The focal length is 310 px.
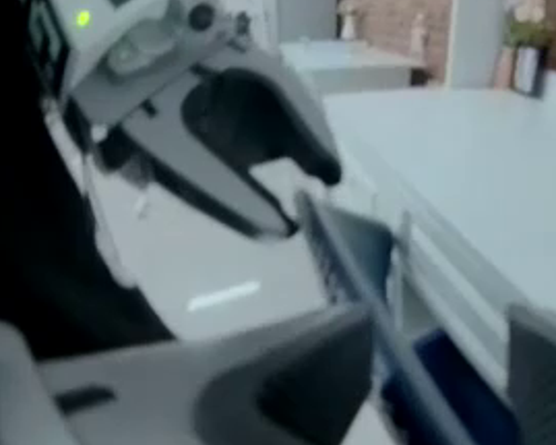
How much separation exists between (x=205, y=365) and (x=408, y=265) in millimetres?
405

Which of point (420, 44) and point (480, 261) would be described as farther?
point (420, 44)

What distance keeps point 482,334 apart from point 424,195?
17.2 centimetres

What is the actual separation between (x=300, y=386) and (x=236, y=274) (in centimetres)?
135.8

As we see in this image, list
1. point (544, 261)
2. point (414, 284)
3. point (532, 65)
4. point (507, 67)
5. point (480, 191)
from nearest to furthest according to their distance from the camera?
point (544, 261) → point (480, 191) → point (414, 284) → point (532, 65) → point (507, 67)

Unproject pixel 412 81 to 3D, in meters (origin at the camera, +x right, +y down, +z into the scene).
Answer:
(0.599, -0.679, 1.295)

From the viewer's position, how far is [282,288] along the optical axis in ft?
4.320

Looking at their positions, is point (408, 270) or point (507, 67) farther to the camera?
point (507, 67)

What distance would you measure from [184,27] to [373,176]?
0.405 m

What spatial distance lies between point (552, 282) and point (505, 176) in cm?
19.6

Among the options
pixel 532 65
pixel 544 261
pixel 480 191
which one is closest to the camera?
pixel 544 261

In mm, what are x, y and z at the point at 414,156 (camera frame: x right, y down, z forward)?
(195, -96, 423)

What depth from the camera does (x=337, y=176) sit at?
18.3cm

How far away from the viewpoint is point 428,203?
32.5 centimetres

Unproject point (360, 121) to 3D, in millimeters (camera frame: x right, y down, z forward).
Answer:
(151, -197, 578)

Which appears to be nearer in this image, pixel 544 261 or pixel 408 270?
pixel 544 261

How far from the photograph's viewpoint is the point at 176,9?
159 mm

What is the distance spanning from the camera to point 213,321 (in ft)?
4.132

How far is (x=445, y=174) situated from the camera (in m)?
0.363

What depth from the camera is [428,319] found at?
61.6 cm

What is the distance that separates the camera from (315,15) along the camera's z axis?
2.348 metres

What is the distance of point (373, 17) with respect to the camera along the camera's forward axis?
1.737 metres

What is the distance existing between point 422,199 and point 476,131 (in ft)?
0.838
